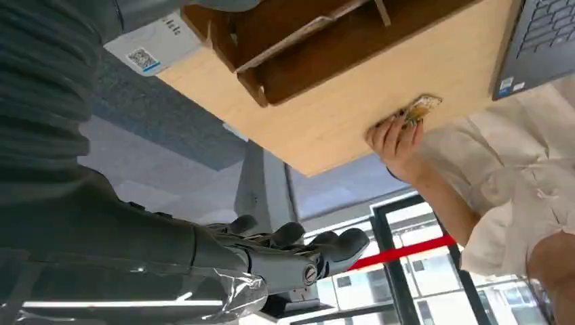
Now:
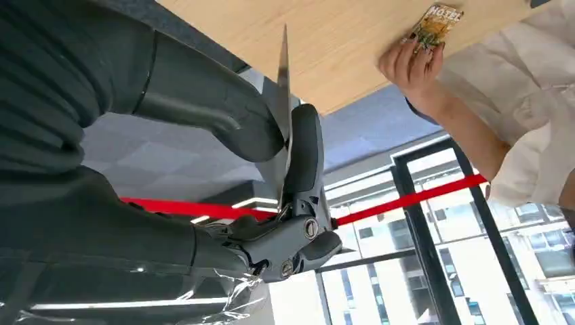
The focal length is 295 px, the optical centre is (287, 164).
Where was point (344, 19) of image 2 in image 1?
[330, 102]
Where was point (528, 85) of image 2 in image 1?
[493, 162]
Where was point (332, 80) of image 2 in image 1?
[317, 148]
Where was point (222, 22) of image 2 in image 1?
[219, 98]
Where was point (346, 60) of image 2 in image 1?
[331, 133]
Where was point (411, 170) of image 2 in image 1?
[390, 221]
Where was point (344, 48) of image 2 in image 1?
[330, 123]
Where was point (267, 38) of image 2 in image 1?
[260, 112]
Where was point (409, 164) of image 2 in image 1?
[387, 215]
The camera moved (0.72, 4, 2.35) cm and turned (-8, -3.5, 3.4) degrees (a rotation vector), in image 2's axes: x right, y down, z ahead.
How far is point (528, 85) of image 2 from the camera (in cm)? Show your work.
Match in image 1: (493, 162)
Lens distortion: small
Without the rotation = (493, 162) rotated by (8, 3.5, -3.4) degrees = (522, 106)
Parallax in y = 106 - 85 = 21 px
Pixels from centre = 106 - 164 = -58 px
Depth = (focal length × move down - pixels from centre × move ahead) / parallax = (295 × 4 - (-58) × 2.35) / 21 = (1180 - (-136.3)) / 21 = 1316.3 / 21 = 62.7 cm
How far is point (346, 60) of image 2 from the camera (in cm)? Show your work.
Match in image 1: (331, 133)
Lens distortion: small
Without the rotation = (331, 133) rotated by (8, 3.5, -3.4) degrees = (348, 87)
Parallax in y = 87 - 60 = 27 px
Pixels from centre = 87 - 164 = -77 px
Depth = (focal length × move down - pixels from centre × move ahead) / parallax = (295 × 4 - (-77) × 2.35) / 27 = (1180 - (-180.95)) / 27 = 1360.95 / 27 = 50.4 cm
